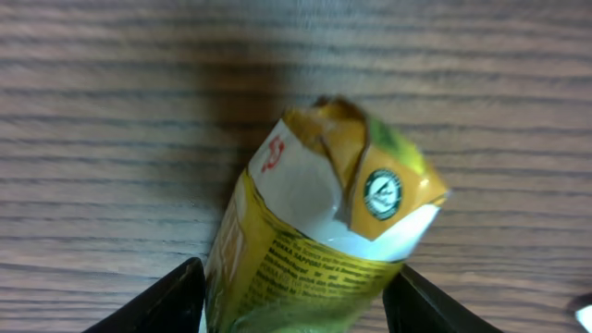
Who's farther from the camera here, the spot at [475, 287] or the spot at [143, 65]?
The spot at [475, 287]
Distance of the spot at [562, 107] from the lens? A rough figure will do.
Approx. 12 cm
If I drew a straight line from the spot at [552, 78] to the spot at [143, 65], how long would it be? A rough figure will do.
Approx. 15 cm
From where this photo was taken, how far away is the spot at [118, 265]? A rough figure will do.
Approx. 12 cm
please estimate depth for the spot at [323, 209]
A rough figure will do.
Approx. 7 cm
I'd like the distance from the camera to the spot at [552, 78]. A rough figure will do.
Approx. 12 cm
